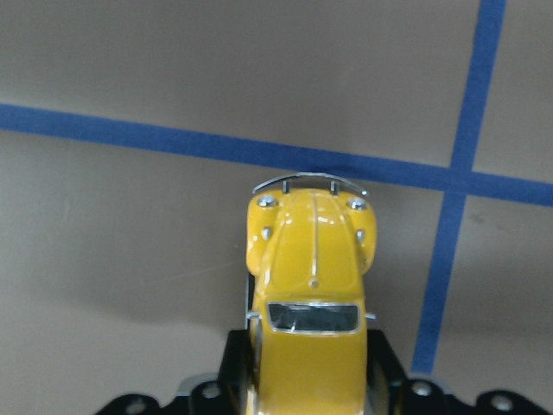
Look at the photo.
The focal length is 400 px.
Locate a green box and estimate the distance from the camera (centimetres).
This photo doesn't show any green box.
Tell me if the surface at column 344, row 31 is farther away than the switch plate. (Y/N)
The camera can't see the switch plate from here.
